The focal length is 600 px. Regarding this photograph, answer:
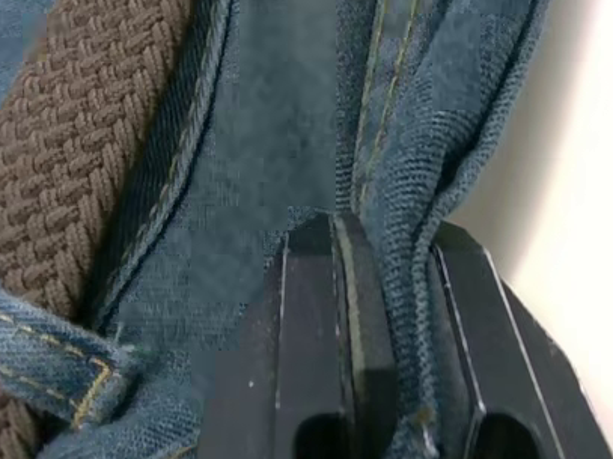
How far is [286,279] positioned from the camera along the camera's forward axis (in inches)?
2.75

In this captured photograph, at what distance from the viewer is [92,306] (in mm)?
97

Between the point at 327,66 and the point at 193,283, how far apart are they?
4.4 cm

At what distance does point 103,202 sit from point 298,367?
0.054 metres

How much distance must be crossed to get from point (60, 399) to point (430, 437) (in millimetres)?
54

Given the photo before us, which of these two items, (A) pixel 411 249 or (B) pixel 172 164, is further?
(B) pixel 172 164

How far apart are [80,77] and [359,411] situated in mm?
78

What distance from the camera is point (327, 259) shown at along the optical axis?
0.072 m

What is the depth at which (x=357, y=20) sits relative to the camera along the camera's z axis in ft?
0.335

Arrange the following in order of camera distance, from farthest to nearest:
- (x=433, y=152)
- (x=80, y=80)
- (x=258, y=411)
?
(x=80, y=80)
(x=433, y=152)
(x=258, y=411)

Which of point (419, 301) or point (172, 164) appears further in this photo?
point (172, 164)

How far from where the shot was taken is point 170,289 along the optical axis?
101 millimetres

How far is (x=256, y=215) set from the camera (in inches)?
4.09

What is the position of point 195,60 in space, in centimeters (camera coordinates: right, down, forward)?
(-2.1, -3.1, 11.1)

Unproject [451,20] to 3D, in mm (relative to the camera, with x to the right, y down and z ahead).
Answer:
(22, -32, 90)

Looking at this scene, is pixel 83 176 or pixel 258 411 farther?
pixel 83 176

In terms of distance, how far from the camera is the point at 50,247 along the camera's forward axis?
94 mm

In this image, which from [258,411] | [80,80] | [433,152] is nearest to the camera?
[258,411]

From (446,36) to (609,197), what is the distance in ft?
0.129

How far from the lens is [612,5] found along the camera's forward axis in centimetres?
10.6

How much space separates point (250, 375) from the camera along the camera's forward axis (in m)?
0.063

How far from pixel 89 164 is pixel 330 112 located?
0.041 metres

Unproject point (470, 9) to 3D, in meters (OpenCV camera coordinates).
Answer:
(0.024, -0.033, 0.088)
